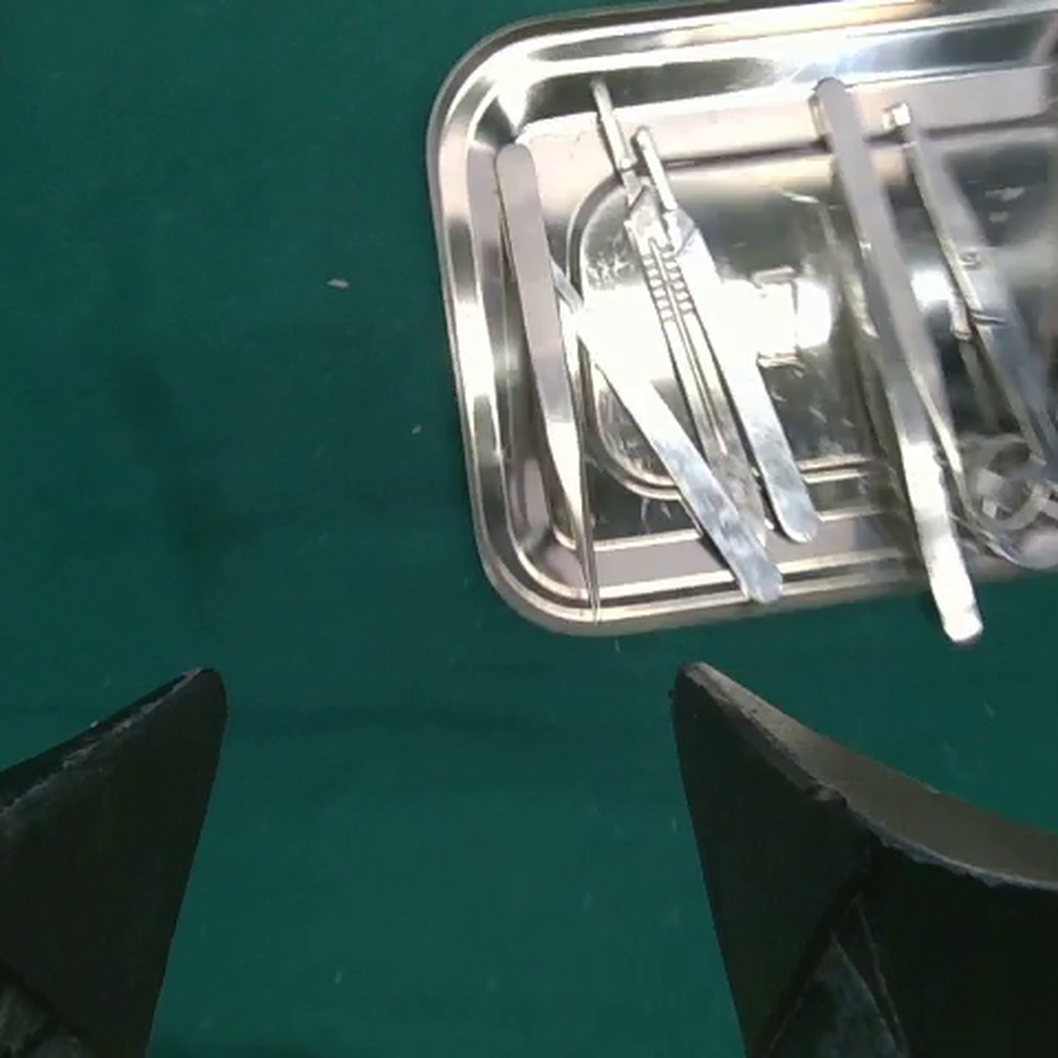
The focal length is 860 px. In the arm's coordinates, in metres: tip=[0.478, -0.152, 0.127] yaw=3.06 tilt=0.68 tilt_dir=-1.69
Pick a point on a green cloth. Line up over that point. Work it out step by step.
Green cloth: at (102, 446)
Going straight down, the gripper lands at: (453, 561)
Offset right in the image ≈ -0.100 m
Offset up in the image ≈ 0.034 m
Image right, in the arm's axes = (cos(yaw), sin(yaw)) = (cos(3.06), sin(3.06)) = (-0.997, 0.082)
Image up, in the arm's axes = (-sin(yaw), cos(yaw)) = (-0.082, -0.997)
Move = offset right * image right + offset up * image up = -0.100 * (-0.997, 0.082) + 0.034 * (-0.082, -0.997) = (0.097, -0.042) m
New position = tip + move = (0.478, -0.152) + (0.097, -0.042) = (0.575, -0.194) m
Distance to move = sqrt(0.097^2 + (-0.042)^2) = 0.106 m
Lined up to begin with (within 0.02 m)? 0.106 >= 0.02, so no
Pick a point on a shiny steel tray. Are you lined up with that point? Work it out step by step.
Shiny steel tray: at (719, 82)
Going straight down, the gripper lands at: (453, 561)
Offset right in the image ≈ 0.072 m
Offset up in the image ≈ 0.133 m
Image right, in the arm's axes = (cos(yaw), sin(yaw)) = (cos(3.06), sin(3.06)) = (-0.997, 0.082)
Image up, in the arm's axes = (-sin(yaw), cos(yaw)) = (-0.082, -0.997)
Move = offset right * image right + offset up * image up = 0.072 * (-0.997, 0.082) + 0.133 * (-0.082, -0.997) = (-0.083, -0.127) m
New position = tip + move = (0.478, -0.152) + (-0.083, -0.127) = (0.395, -0.279) m
Distance to move = sqrt((-0.083)^2 + (-0.127)^2) = 0.152 m
Lined up (within 0.02 m)? 0.152 >= 0.02, so no
